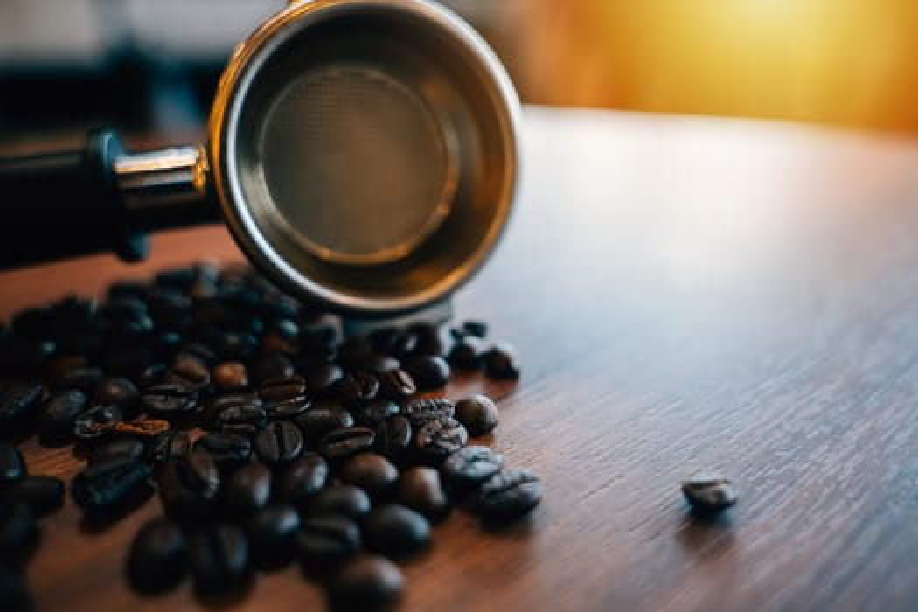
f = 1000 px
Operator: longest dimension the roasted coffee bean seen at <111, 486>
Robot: 1.2cm
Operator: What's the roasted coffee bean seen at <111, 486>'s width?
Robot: 0.8cm
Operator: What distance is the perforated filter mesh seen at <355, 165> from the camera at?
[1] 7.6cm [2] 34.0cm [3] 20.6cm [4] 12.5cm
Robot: [3] 20.6cm
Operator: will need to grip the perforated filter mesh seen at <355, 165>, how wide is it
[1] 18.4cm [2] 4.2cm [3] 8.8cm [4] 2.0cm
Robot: [2] 4.2cm
